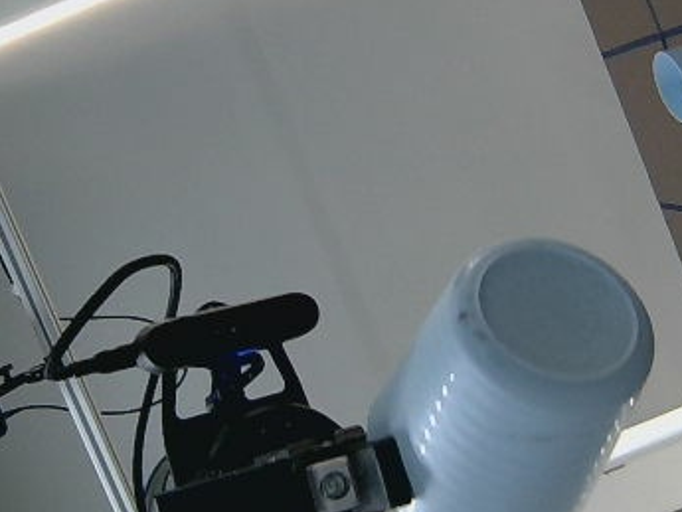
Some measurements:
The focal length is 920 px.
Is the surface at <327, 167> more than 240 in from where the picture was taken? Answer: No
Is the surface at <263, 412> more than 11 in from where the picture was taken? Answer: Yes
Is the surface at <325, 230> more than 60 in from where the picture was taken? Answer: Yes
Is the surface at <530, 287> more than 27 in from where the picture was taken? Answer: No
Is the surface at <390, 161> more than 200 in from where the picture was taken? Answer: No
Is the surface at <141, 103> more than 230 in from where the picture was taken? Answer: No
